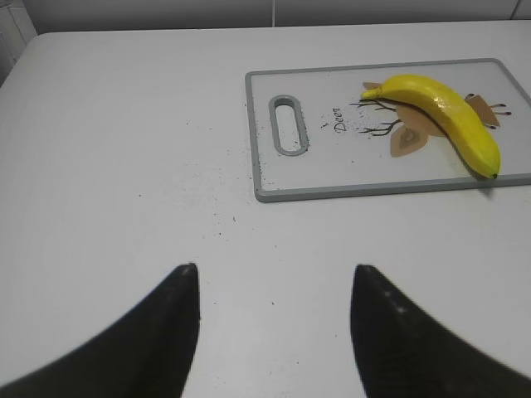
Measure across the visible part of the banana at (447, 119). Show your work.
Physical span ~ 16.2 cm
Edges: (386, 80), (500, 154)
Span in pixels = sqrt((500 - 386)**2 + (154 - 80)**2) = 136 px
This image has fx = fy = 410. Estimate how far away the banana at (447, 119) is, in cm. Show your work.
Distance = focal length * physical span / span in pixels = 410 * 16.2 / 136 = 48.8 cm
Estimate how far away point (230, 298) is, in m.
0.363
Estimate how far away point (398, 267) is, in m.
0.382
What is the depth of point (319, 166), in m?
0.457
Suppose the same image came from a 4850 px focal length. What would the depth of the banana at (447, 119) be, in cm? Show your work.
Distance = focal length * physical span / span in pixels = 4850 * 16.2 / 136 = 577.7 cm
